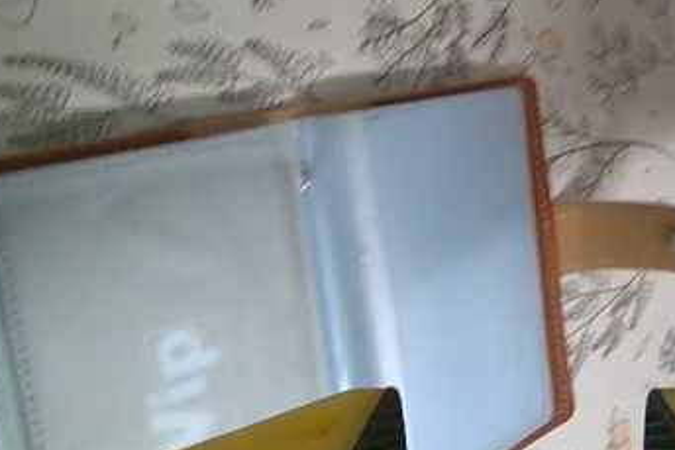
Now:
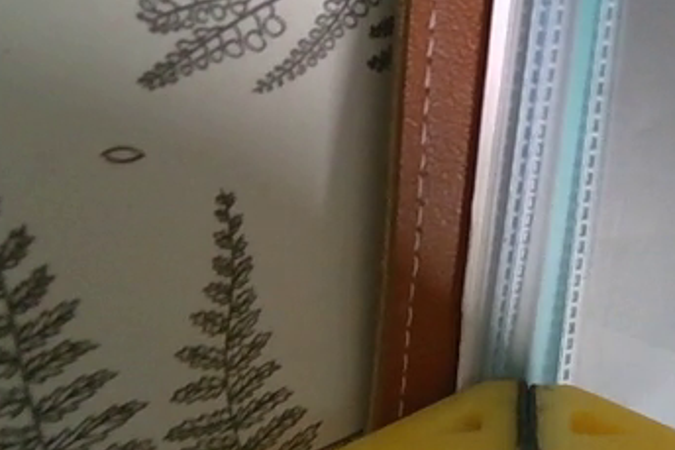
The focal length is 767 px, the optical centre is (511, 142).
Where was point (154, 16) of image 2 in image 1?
out of view
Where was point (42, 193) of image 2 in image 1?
out of view
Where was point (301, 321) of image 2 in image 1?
out of view
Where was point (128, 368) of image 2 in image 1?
out of view
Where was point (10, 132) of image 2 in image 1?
out of view
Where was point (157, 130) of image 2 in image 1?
out of view
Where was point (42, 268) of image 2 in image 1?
out of view
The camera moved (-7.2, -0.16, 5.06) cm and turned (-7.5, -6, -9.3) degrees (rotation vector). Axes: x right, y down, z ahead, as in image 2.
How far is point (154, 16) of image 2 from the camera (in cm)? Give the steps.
Match in image 1: out of view, so can't triangulate
Estimated depth ~ 6.7 cm
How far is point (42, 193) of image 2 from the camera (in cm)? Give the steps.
Match in image 1: out of view, so can't triangulate
Estimated depth ~ 6.4 cm
